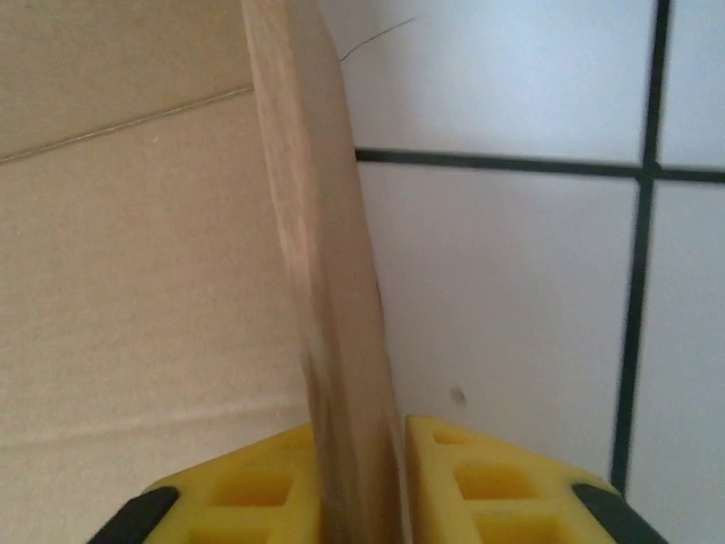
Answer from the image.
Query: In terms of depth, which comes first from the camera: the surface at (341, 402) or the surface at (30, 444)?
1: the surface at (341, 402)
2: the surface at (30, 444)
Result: 1: the surface at (341, 402)
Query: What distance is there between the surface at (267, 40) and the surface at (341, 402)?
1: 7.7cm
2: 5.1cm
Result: 2: 5.1cm
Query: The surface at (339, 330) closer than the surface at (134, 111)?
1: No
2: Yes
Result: 2: Yes
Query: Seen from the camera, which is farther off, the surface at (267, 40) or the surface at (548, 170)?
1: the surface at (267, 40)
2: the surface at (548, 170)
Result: 2: the surface at (548, 170)
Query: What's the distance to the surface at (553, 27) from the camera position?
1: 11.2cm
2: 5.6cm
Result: 1: 11.2cm
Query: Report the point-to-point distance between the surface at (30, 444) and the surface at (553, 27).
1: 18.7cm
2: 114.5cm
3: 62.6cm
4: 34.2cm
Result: 1: 18.7cm
